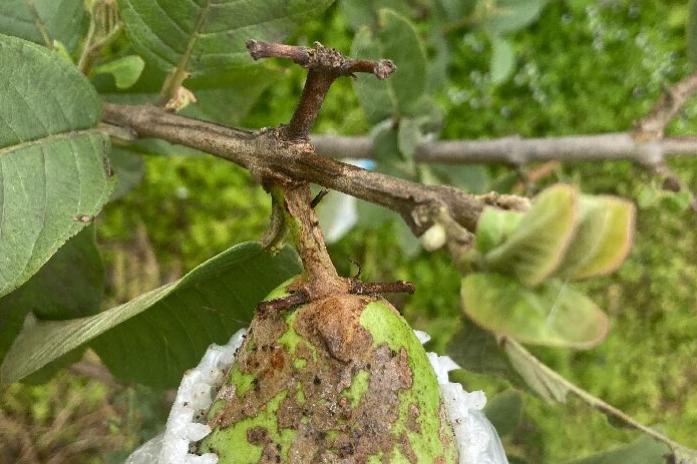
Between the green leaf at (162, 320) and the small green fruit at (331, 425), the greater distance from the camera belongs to the green leaf.
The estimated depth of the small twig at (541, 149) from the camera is 19.7 inches.
